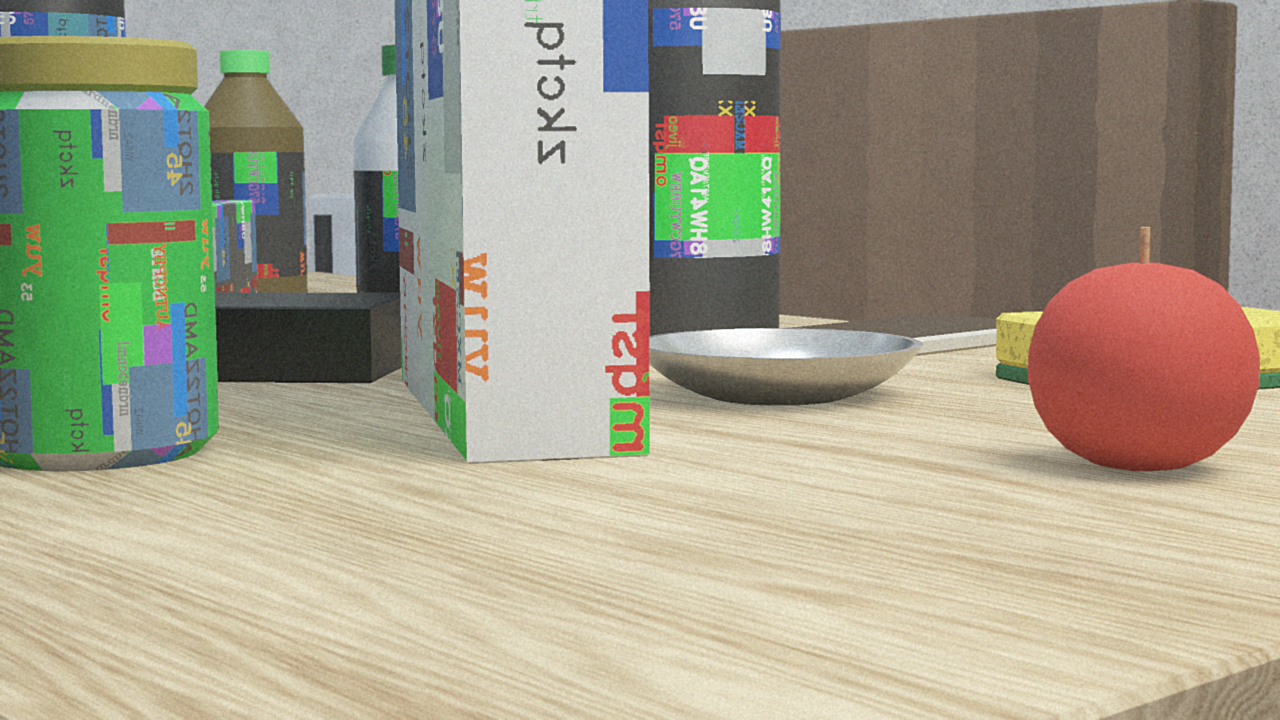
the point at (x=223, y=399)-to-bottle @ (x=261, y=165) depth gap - 0.421 meters
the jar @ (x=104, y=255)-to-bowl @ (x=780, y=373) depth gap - 0.109 meters
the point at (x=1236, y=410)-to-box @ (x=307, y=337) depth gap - 0.223 meters
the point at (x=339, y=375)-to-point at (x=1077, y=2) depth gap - 3.071 meters
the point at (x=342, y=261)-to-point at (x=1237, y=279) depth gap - 0.823 meters
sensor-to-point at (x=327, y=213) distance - 2.802 meters
